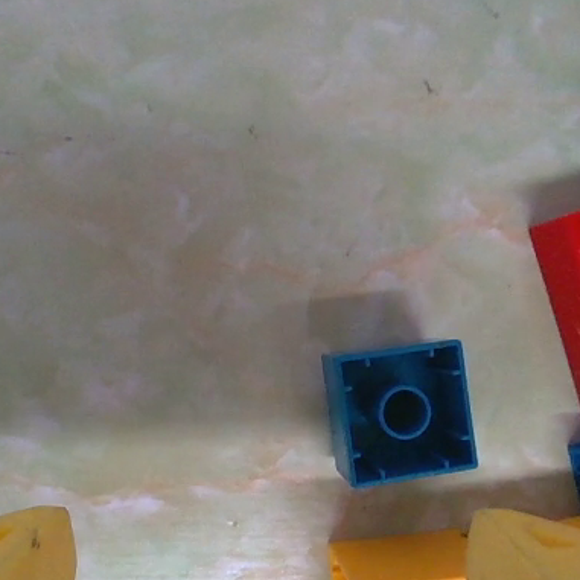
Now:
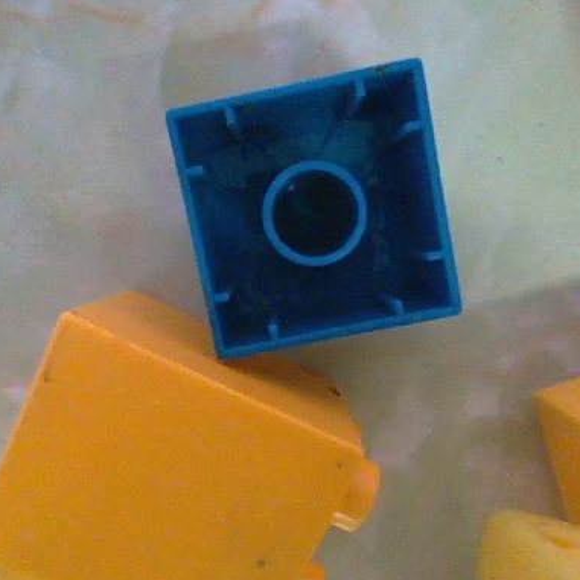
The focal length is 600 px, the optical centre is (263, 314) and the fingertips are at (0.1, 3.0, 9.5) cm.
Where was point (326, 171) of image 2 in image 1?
[411, 390]
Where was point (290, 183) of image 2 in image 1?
[392, 396]
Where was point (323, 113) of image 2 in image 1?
[409, 360]
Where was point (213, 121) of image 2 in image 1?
[359, 363]
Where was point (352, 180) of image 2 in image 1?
[424, 396]
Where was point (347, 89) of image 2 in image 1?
[425, 352]
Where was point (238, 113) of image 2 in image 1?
[371, 361]
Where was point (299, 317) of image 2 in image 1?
[393, 465]
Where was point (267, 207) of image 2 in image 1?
[381, 408]
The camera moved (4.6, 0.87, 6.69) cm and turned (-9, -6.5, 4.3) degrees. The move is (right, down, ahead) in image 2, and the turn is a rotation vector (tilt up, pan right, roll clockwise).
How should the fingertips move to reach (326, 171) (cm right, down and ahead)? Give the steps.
Match in image 1: (411, 390)
Lens distortion: small
Corrected for the turn = (411, 390) rotated by (9, 6.5, -4.3) degrees = (486, 282)
Parallax in x = 486 − 326 = 160 px
Pixels from centre = 486 − 263 = 223 px
Depth = (focal length × move right − pixels from centre × move ahead) ÷ parallax = (600 × 4.6 − 223 × 6.69) ÷ 160 = (2760 − 1491.87) ÷ 160 = 1268.13 ÷ 160 = 7.9 cm
Right of the camera = (x − centre x) × depth ÷ focal length = (326 − 263) × 7.9 ÷ 600 = 0.8 cm
Down from the camera = (y − centre y) × depth ÷ focal length = (171 − 314) × 7.9 ÷ 600 = -1.9 cm
From the fingertips = (right, down, depth) − fingertips = (0.8, -1.9, 7.9) − (0.1, 3.0, 9.5) = (0.7, -4.9, -1.6) cm
Is that point where the fingertips would close? no
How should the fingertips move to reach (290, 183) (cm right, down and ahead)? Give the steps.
Match in image 1: (392, 396)
Lens distortion: small
Corrected for the turn = (392, 396) rotated by (9, 6.5, -4.3) degrees = (466, 290)
Parallax in x = 466 − 290 = 176 px
Pixels from centre = 466 − 263 = 203 px
Depth = (focal length × move right − pixels from centre × move ahead) ÷ parallax = (600 × 4.6 − 203 × 6.69) ÷ 176 = (2760 − 1358.07) ÷ 176 = 1401.93 ÷ 176 = 8.0 cm
Right of the camera = (x − centre x) × depth ÷ focal length = (290 − 263) × 8.0 ÷ 600 = 0.4 cm
Down from the camera = (y − centre y) × depth ÷ focal length = (183 − 314) × 8.0 ÷ 600 = -1.7 cm
From the fingertips = (right, down, depth) − fingertips = (0.4, -1.7, 8.0) − (0.1, 3.0, 9.5) = (0.3, -4.7, -1.5) cm
Is that point where the fingertips would close? no
